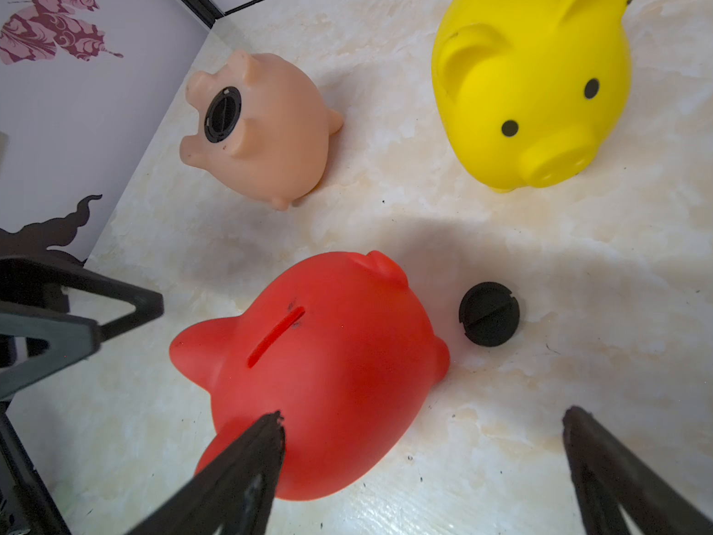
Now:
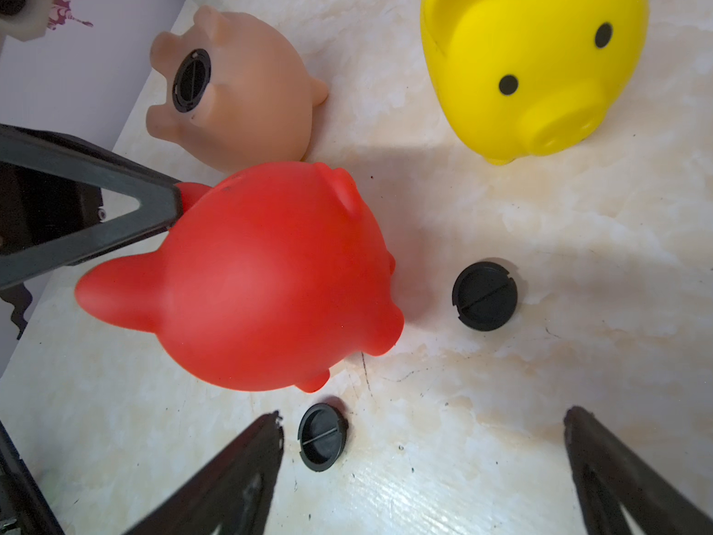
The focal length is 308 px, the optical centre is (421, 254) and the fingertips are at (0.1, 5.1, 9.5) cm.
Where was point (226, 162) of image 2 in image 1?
[250, 188]
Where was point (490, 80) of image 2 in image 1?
[493, 124]
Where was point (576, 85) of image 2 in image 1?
[569, 128]
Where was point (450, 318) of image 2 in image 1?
[457, 335]
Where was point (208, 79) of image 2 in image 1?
[238, 113]
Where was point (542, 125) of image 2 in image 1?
[540, 162]
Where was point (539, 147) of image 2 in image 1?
[537, 180]
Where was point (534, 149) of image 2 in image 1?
[533, 181]
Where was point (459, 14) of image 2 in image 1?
[466, 70]
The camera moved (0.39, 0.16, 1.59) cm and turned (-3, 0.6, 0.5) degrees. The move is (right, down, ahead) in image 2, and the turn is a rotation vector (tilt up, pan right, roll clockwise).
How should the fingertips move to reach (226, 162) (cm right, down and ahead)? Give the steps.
Same point in image 1: (250, 188)
Lens distortion: small
Corrected for the turn = (250, 188) rotated by (3, -0.6, -0.5) degrees = (243, 172)
Parallax in x = 243 - 226 = 17 px
Pixels from centre = 243 - 421 = -178 px
Depth = (focal length * move right - pixels from centre * move ahead) / parallax = (308 * 0.39 - (-178) * 1.59) / 17 = (120.12 - (-283.02)) / 17 = 403.14 / 17 = 23.7 cm
Right of the camera ~ -15.0 cm
Down from the camera ~ -6.5 cm
Offset = (right, down, depth) - fingertips = (-15.0, -6.5, 23.7) - (0.1, 5.1, 9.5) = (-15.1, -11.6, 14.2) cm
If I closed now, would that point be between the fingertips? no
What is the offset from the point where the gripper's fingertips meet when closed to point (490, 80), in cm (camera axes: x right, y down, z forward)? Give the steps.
Same point in image 1: (493, 124)
Lens distortion: small, but non-square pixels can throw off triangulation
Depth ~ 13.1 cm
Right of the camera ~ 2.9 cm
Down from the camera ~ -6.9 cm
Offset = (right, down, depth) - fingertips = (2.9, -6.9, 13.1) - (0.1, 5.1, 9.5) = (2.8, -12.0, 3.6) cm
If I closed now, would that point be between the fingertips? no
